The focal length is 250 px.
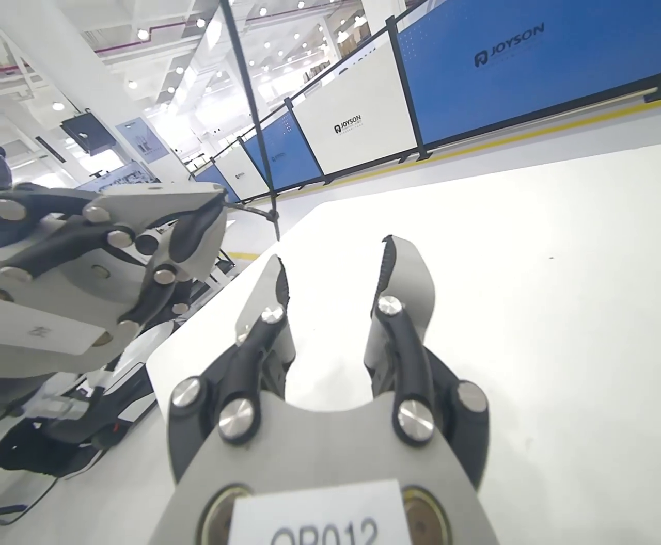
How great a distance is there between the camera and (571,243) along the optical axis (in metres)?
0.243

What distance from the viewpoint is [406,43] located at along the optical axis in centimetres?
177.9

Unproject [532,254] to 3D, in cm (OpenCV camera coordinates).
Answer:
(21.5, -0.7, 25.5)

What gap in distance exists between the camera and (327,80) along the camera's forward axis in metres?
2.310

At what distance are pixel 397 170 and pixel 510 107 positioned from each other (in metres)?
0.914

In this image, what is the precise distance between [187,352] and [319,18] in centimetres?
750.9

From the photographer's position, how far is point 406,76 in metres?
1.925

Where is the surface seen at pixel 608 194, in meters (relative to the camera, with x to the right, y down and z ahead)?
(0.315, -0.077, 0.268)

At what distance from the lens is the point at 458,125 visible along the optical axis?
6.503ft

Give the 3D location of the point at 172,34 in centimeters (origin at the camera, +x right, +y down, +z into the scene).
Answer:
(-331.4, -461.1, 463.8)

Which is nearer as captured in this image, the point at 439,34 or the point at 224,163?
the point at 439,34

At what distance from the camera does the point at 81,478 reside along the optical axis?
1264 millimetres

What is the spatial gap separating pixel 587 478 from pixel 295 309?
12.44 inches

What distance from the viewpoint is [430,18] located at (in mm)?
1627

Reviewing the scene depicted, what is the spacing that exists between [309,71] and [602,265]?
23.064 feet

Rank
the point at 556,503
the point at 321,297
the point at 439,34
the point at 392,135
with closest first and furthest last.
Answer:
the point at 556,503 → the point at 321,297 → the point at 439,34 → the point at 392,135

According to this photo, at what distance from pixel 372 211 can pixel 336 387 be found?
1.223 feet

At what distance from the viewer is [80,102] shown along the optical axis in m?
3.492

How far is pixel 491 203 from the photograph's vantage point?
35.0 centimetres

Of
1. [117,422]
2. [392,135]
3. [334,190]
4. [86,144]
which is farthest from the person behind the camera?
[86,144]

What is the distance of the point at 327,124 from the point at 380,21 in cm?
574.8

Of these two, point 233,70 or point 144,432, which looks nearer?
point 144,432

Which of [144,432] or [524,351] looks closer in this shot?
[524,351]
